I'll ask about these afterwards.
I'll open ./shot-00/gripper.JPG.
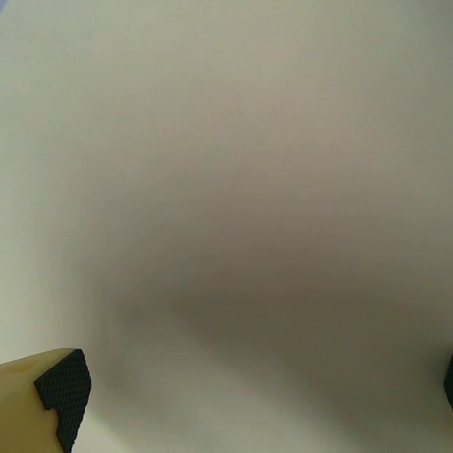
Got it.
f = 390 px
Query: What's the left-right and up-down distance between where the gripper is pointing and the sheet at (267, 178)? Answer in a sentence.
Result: The gripper is lined up with the sheet at (267, 178) once it moves 0.000 m to the left and 0.042 m up.
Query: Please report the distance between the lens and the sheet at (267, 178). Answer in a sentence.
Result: The sheet at (267, 178) has a depth from the camera of 0.091 m.
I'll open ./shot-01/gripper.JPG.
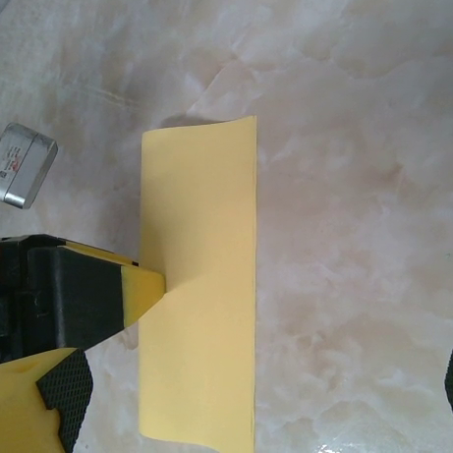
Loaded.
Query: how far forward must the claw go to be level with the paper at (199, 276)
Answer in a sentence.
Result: Looking down the gripper's axis, the fingertips are behind the paper at (199, 276) by 0.138 m.
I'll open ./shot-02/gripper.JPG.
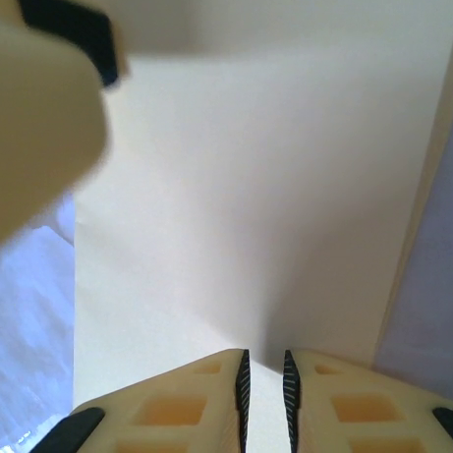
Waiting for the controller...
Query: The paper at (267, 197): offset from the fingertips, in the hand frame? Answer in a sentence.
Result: Getting the fingertips onto the paper at (267, 197) requires moving 0.001 m to the left, 0.041 m up and 0.008 m forward.
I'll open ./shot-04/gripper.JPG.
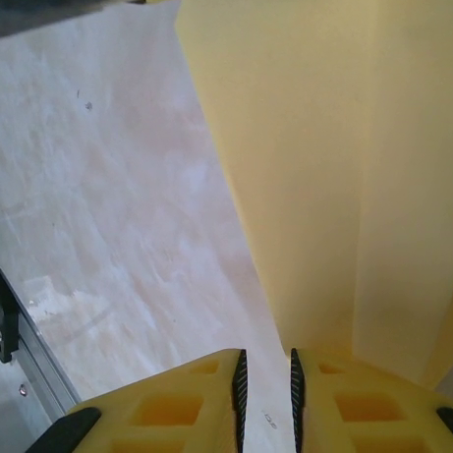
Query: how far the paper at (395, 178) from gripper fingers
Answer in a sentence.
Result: The distance from the fingertips to the paper at (395, 178) is 0.053 m.
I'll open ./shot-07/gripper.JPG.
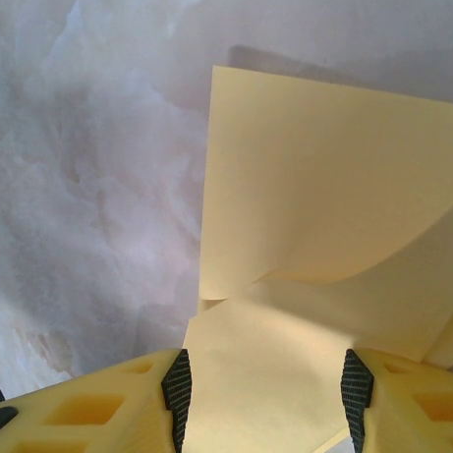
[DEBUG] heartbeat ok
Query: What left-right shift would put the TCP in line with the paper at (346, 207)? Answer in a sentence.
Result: The left-right offset of the paper at (346, 207) with respect to the end effector is 0.017 m to the right.
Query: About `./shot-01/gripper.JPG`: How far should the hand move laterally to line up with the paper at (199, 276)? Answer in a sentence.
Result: The side-to-side move that centers the gripper on the paper at (199, 276) is 0.043 m to the left.
